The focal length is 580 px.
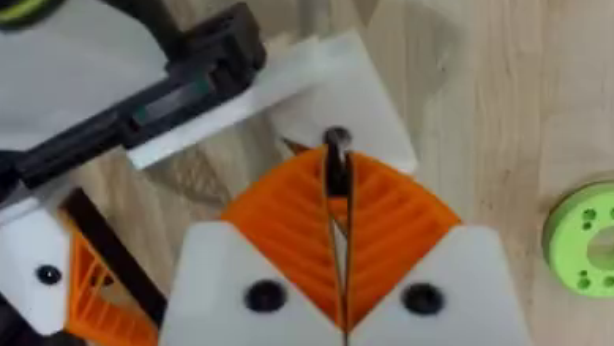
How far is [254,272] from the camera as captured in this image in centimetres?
14.7

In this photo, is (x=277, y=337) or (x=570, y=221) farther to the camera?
(x=570, y=221)

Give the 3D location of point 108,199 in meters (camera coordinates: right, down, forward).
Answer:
(-0.143, 0.019, 0.423)

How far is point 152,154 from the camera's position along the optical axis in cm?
19.7

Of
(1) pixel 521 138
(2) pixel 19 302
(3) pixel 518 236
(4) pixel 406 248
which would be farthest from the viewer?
(3) pixel 518 236

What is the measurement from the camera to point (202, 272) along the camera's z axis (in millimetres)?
147

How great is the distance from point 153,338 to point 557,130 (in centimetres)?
29.4

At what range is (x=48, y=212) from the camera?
22.7cm

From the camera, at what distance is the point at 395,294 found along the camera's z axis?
14.2 centimetres

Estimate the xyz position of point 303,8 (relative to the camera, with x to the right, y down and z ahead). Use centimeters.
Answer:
(-0.2, -10.5, 36.3)

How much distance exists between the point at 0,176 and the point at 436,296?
0.495ft

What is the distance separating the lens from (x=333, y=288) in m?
0.150

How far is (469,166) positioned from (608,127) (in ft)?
0.324

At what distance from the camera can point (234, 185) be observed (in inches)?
16.39

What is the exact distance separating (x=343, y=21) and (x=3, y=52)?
26.6 cm

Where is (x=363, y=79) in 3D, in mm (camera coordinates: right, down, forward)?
(20, -32, 198)

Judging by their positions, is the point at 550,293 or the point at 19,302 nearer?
the point at 19,302

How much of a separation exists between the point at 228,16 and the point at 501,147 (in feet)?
0.830

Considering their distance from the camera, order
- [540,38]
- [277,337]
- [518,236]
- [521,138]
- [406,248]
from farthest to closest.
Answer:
[518,236]
[521,138]
[540,38]
[406,248]
[277,337]

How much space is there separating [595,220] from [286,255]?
31.9 cm

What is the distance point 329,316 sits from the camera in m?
0.140

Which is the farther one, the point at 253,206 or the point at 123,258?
the point at 123,258

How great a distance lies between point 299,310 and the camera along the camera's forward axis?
0.136 m
